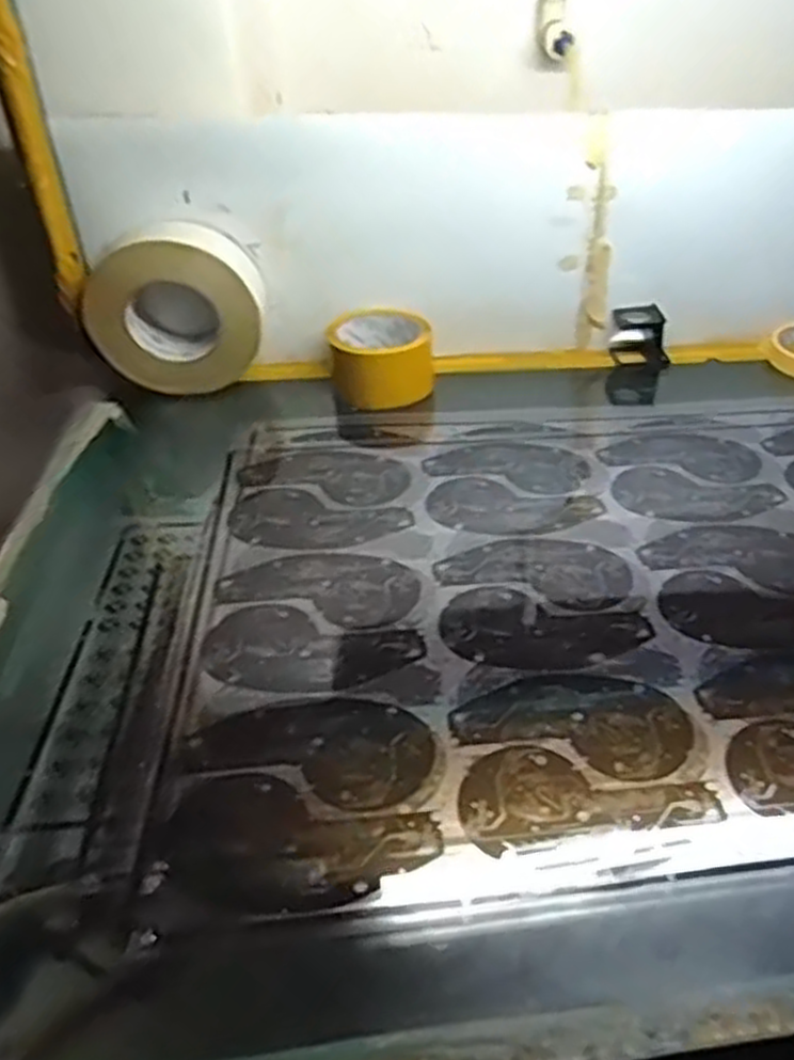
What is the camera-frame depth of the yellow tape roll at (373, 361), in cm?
78.3
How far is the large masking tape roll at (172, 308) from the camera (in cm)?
75.0
